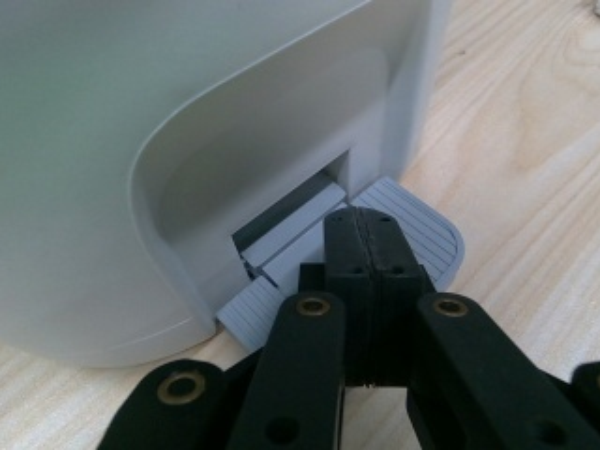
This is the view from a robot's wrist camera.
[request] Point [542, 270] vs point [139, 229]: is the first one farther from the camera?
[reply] yes
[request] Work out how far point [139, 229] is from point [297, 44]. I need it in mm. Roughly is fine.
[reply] 39 mm
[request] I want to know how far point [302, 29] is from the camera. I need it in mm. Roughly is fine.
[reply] 60 mm
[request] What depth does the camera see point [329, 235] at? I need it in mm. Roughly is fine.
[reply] 93 mm
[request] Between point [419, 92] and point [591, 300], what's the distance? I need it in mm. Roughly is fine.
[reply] 77 mm
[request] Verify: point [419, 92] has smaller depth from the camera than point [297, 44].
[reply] no
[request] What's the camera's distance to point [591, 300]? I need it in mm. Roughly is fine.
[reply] 112 mm
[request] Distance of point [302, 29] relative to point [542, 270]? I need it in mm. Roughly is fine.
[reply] 103 mm
